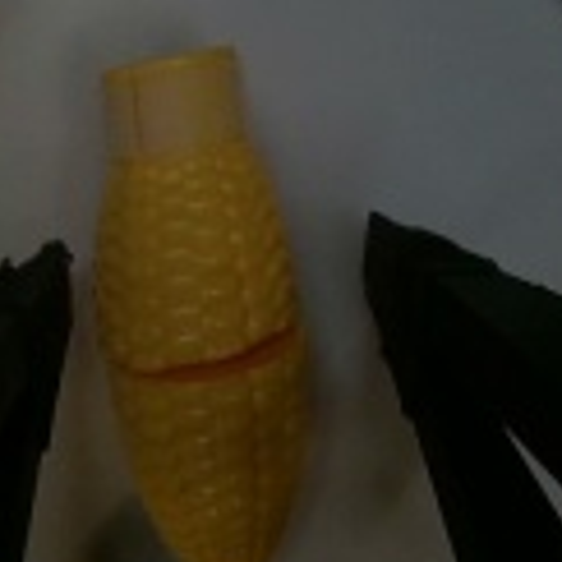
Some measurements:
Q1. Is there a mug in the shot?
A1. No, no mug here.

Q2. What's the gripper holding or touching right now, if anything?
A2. It isn't holding anything; the jaws are open with a gap on each side of the toy corn.

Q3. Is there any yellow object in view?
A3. Yes, there's a yellow toy corn cob in view.

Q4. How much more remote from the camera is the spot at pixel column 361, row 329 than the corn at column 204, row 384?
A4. 2.2 cm

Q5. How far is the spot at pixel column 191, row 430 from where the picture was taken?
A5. 12.9 cm

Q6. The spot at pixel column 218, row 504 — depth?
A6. 13.3 cm

